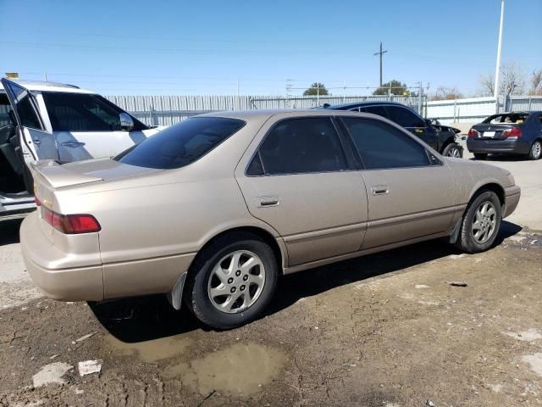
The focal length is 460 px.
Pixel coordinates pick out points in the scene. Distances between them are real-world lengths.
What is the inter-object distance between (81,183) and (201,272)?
38.1 inches

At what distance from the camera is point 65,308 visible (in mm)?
3787

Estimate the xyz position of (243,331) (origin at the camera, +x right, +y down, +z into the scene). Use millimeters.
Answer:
(-202, 936, 3354)

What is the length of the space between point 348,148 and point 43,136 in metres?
4.02

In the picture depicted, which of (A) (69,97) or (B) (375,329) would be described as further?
(A) (69,97)

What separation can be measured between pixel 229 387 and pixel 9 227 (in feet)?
18.0

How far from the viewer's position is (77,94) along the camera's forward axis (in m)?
6.45

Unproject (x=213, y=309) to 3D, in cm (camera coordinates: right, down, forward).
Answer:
(-40, 75, 323)

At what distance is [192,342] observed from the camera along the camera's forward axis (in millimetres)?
3186

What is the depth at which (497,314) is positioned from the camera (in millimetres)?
3525

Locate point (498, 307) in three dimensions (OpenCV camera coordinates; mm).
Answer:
(1815, 828, 3643)

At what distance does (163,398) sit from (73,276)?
0.90 m

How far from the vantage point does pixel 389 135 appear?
169 inches

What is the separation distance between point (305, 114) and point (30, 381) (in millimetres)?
2741

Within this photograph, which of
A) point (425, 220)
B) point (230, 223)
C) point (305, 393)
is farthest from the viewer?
point (425, 220)

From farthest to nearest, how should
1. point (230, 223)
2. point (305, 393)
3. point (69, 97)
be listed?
point (69, 97) → point (230, 223) → point (305, 393)

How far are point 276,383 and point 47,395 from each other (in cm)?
131

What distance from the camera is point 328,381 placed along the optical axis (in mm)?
2707

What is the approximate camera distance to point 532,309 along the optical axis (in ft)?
11.8

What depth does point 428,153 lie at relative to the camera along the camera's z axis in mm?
4445

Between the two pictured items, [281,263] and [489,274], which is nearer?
[281,263]

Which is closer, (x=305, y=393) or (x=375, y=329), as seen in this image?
(x=305, y=393)

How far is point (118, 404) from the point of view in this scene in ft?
8.32
